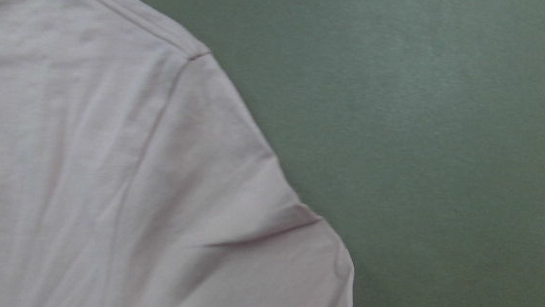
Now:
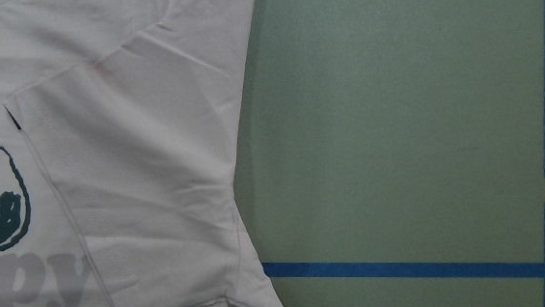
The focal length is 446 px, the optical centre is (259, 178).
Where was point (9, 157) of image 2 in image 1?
out of view
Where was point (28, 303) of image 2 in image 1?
out of view
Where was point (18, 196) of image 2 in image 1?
out of view
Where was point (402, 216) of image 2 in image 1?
out of view
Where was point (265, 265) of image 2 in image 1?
out of view
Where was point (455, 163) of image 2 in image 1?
out of view
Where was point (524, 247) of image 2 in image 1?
out of view
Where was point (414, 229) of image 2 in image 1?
out of view
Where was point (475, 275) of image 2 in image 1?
out of view
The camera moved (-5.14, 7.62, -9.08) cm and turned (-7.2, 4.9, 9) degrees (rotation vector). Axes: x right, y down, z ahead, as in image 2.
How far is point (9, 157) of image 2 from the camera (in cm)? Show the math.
Same point in image 1: out of view, so can't triangulate
Depth by eye ≈ 30.3 cm
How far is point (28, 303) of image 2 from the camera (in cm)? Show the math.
Same point in image 1: out of view, so can't triangulate
Depth by eye ≈ 29.9 cm
